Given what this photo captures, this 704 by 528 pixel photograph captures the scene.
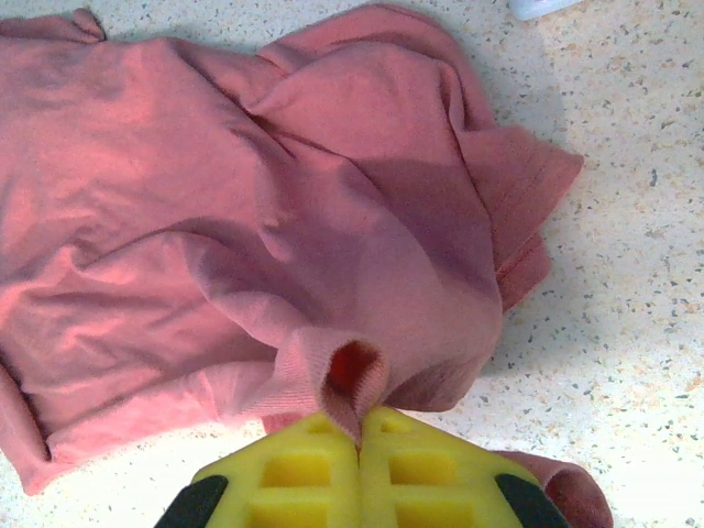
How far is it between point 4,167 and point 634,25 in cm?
44.9

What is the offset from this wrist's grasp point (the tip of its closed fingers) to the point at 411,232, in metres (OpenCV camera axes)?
(0.028, -0.052, 0.123)

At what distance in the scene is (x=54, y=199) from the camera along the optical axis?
346 millimetres

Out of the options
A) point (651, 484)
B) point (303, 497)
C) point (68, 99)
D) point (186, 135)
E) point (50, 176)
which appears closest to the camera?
point (303, 497)

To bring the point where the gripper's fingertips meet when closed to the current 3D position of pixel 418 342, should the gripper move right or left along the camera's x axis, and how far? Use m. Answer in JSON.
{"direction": "right", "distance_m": 0.026}

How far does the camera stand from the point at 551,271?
211 millimetres

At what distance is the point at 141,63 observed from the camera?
28.5 centimetres

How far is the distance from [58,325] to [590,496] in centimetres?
38.1

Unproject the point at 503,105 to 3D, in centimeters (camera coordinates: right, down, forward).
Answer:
(7.6, -8.3, 21.8)

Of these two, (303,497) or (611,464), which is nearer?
(303,497)

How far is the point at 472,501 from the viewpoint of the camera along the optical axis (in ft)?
0.191

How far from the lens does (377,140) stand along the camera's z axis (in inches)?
9.32

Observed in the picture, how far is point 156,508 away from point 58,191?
10.24 inches

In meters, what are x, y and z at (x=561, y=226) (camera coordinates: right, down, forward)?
(0.101, -0.021, 0.208)

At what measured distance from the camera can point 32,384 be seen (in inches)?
14.48

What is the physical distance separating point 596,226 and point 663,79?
69 mm

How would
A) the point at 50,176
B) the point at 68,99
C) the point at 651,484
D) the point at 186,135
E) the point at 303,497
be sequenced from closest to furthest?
the point at 303,497, the point at 651,484, the point at 186,135, the point at 68,99, the point at 50,176

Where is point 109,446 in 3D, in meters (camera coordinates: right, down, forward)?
(-0.187, 0.136, 0.326)

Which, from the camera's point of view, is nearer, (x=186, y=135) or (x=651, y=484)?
(x=651, y=484)

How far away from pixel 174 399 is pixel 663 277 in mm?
291

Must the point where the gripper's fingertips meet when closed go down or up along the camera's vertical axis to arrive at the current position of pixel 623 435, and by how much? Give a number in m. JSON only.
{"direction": "down", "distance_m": 0.043}

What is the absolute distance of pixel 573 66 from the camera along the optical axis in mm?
205

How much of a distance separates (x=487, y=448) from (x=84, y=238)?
32.9cm

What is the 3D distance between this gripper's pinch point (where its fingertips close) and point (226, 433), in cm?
23.6

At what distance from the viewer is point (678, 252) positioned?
189mm

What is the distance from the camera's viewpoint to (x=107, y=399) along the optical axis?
333 mm

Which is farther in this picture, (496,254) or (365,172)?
(365,172)
